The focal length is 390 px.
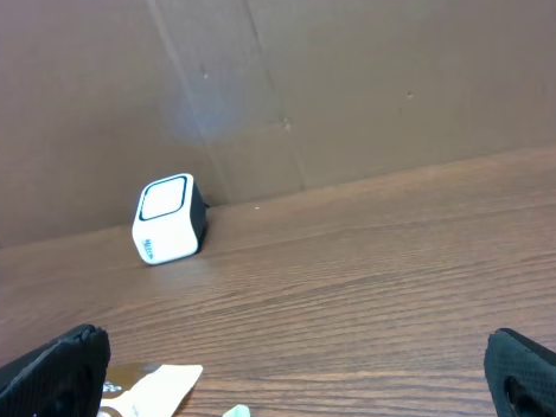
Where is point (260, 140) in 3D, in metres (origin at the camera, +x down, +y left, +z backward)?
(-0.113, 0.028, -0.644)

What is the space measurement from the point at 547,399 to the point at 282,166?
0.600 m

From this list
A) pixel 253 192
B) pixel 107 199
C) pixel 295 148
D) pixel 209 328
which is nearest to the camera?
pixel 209 328

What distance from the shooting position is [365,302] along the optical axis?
1.211 ft

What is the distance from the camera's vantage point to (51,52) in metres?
0.657

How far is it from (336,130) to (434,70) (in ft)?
0.547

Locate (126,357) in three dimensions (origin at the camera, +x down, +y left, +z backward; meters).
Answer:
(0.157, 0.159, -0.416)

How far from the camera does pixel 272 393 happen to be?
312 mm

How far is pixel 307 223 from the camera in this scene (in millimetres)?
554

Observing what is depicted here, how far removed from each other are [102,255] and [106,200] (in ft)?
0.486

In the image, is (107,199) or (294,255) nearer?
(294,255)

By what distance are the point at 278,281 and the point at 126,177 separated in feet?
1.442

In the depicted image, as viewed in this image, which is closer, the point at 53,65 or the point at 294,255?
the point at 294,255

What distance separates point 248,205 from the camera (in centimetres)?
68.5

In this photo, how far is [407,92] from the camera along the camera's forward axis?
55.1 centimetres

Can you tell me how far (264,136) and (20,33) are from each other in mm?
435

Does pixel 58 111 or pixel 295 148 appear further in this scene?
pixel 58 111

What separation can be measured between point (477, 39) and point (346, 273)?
36.3 cm

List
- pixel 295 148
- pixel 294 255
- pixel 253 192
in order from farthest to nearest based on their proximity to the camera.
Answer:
pixel 253 192
pixel 295 148
pixel 294 255

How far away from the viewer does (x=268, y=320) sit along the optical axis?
1.289 ft

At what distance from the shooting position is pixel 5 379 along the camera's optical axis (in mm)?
69

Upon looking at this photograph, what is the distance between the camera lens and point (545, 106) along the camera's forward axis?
1.683 feet

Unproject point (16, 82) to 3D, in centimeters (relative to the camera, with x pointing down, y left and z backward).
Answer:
(-22.3, 46.1, -70.4)
